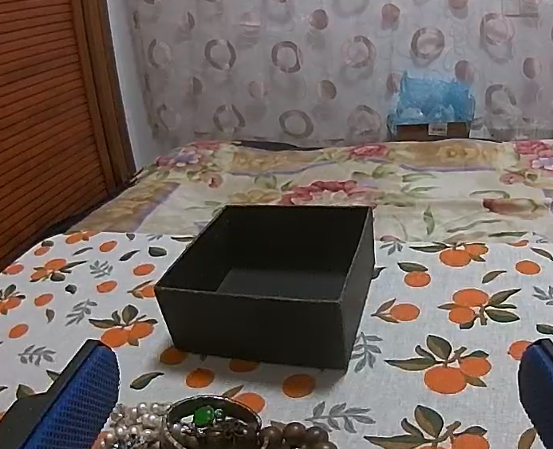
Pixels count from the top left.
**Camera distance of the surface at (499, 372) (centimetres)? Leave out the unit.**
28

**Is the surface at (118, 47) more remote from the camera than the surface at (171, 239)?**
Yes.

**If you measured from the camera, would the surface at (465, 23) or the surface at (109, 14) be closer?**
surface at (465, 23)

